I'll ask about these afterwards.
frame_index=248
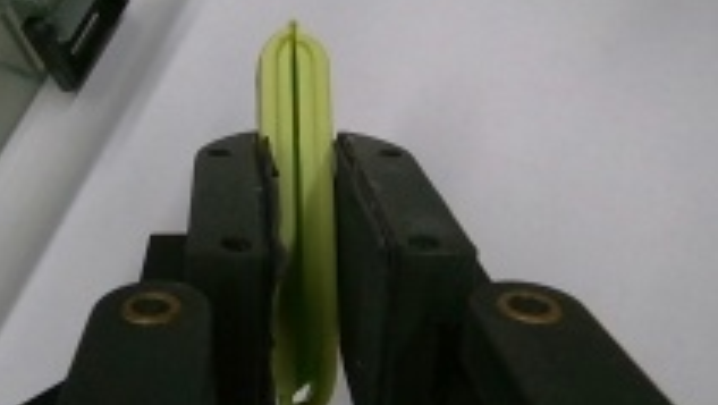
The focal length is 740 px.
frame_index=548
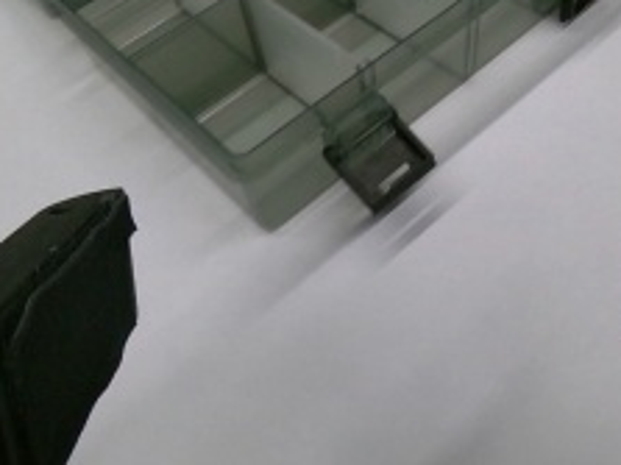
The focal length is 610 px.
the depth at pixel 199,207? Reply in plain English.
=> The camera sees pixel 199,207 at a depth of 211 millimeters.
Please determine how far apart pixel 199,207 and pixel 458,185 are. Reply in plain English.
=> Pixel 199,207 and pixel 458,185 sit about 89 millimeters from each other.
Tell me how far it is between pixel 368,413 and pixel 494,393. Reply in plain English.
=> The straight-line distance between pixel 368,413 and pixel 494,393 is 34 millimeters.
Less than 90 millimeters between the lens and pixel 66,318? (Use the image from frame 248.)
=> No.
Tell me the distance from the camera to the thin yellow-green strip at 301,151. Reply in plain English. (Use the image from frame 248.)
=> The camera's distance to the thin yellow-green strip at 301,151 comes out to 98 millimeters.
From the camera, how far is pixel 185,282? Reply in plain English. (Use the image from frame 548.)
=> The camera sees pixel 185,282 at a depth of 195 millimeters.
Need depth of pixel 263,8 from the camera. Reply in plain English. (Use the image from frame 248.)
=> Pixel 263,8 lies at roughly 174 millimeters from the camera.
